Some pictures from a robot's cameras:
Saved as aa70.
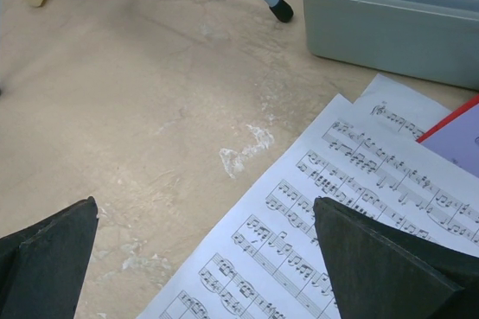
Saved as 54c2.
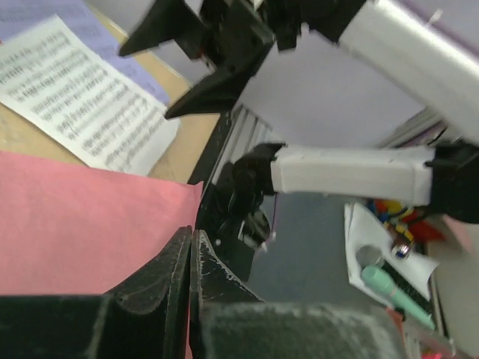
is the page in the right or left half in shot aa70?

right

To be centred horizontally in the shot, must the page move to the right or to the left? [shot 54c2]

right

